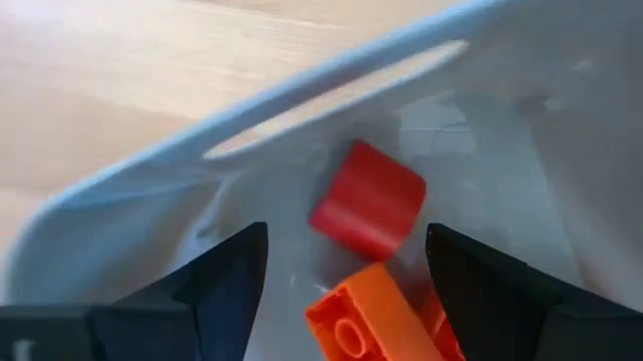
In this image, the white bin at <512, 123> sits on the gripper's right.
To be level with the white bin, the gripper must still advance 2.4 cm.
For pointing at the white bin, the required shift in the wrist image is up.
The lateral offset of the red block at <367, 210> from the gripper fingertips is 0.6 cm right.
Projected onto the approach axis, the distance from the fingertips to the red block at <367, 210> comes to 0.7 cm.
